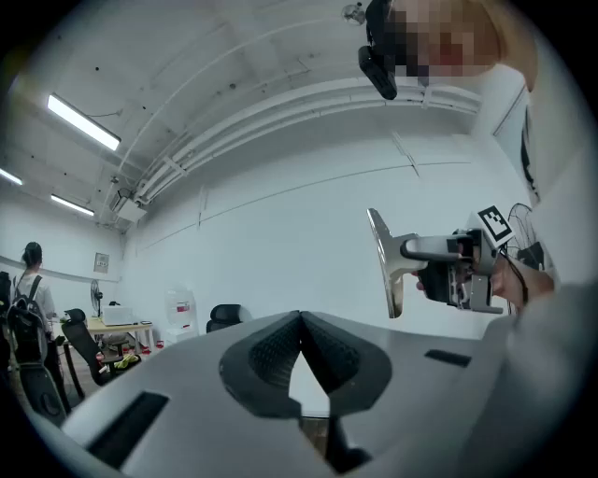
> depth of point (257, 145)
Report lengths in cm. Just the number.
171.1
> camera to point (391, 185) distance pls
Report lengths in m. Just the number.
1.080
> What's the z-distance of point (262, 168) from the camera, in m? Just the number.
1.550
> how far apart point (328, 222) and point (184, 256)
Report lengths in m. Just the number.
1.910
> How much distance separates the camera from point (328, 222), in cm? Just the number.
116.6
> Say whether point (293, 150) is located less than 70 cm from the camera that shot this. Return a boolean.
False
